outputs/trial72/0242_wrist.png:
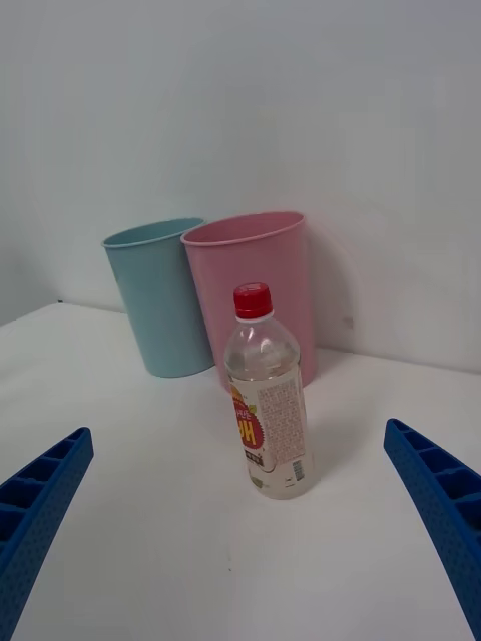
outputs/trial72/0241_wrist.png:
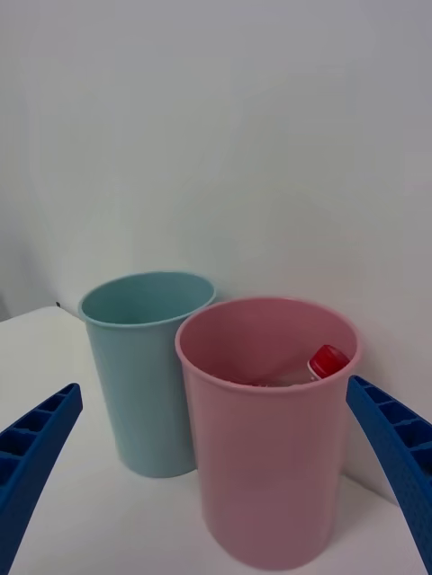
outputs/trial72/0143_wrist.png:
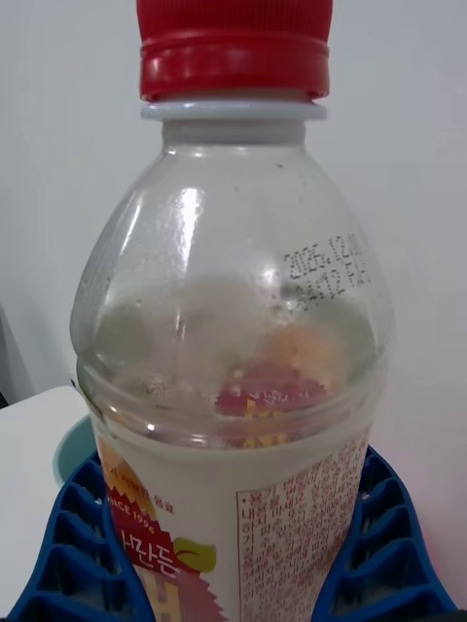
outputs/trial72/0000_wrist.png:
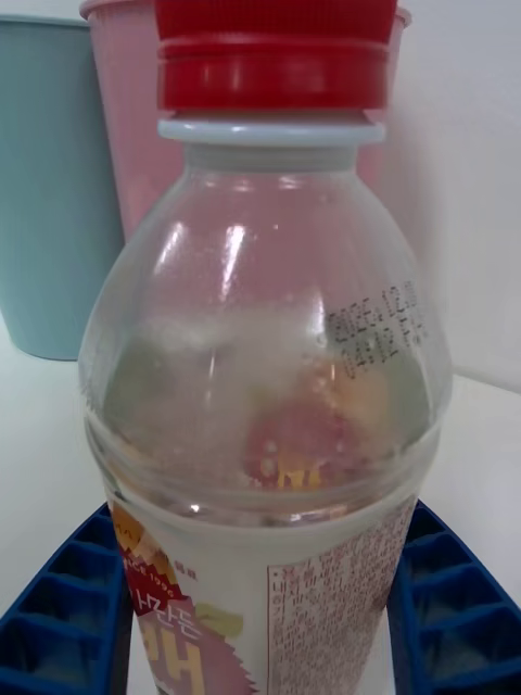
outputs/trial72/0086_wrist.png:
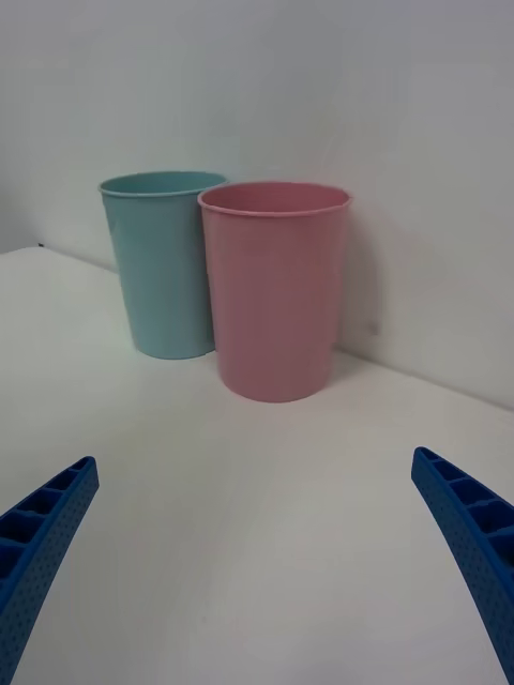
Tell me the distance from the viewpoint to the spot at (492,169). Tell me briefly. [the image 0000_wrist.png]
Roughly 27.1 centimeters from the viewpoint.
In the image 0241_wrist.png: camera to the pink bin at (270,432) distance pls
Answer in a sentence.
The pink bin at (270,432) sits about 26.5 centimeters away.
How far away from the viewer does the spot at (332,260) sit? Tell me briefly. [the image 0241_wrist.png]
Approximately 36.1 centimeters.
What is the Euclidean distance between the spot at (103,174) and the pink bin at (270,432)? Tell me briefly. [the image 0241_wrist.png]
Approximately 50.9 centimeters.
